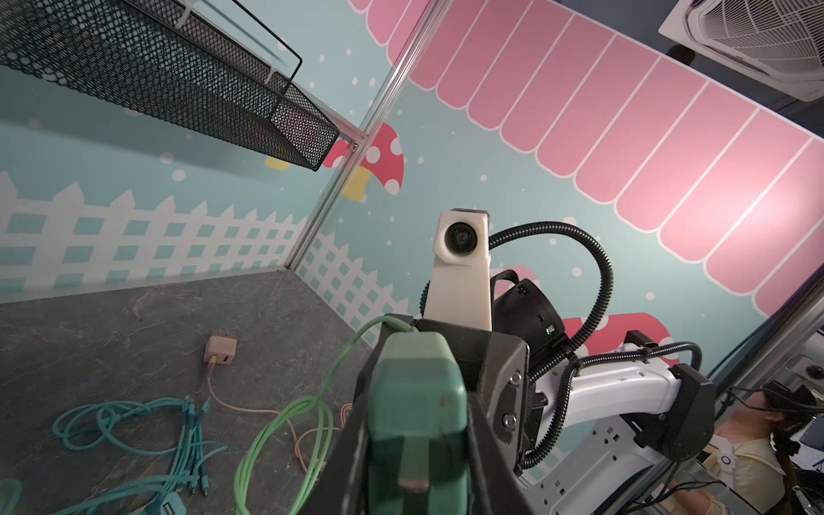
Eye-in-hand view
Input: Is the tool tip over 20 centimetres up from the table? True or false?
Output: true
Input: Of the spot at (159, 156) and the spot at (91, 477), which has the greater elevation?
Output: the spot at (159, 156)
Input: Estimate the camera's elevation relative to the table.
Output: about 43.2 centimetres
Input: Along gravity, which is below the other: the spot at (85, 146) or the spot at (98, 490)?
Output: the spot at (98, 490)
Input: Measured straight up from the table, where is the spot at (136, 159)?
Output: about 20.2 centimetres
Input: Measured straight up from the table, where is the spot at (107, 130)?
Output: about 23.3 centimetres
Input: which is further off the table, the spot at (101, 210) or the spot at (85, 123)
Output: the spot at (85, 123)
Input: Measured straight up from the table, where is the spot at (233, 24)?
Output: about 44.6 centimetres
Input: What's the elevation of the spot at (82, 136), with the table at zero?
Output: about 21.6 centimetres
